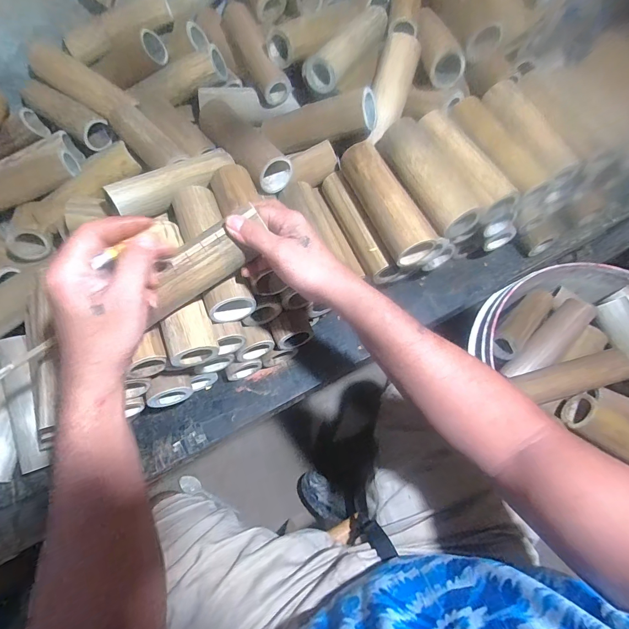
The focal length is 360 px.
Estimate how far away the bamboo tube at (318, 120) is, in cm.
55.2
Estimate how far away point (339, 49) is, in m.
0.54
